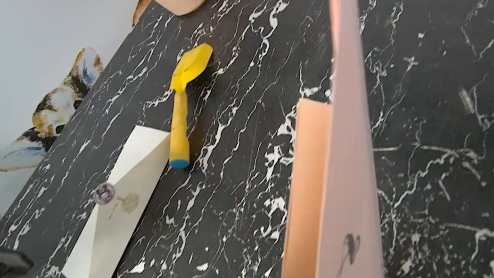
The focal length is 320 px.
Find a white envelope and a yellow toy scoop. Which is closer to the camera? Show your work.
White envelope: pixel (109, 229), depth ≈ 39.5 cm
Yellow toy scoop: pixel (194, 59), depth ≈ 48.6 cm
Compare the depths: 39.5 < 48.6
Closer: white envelope
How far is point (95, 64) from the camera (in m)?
0.717
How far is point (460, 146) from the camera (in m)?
0.274
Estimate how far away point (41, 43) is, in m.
0.636
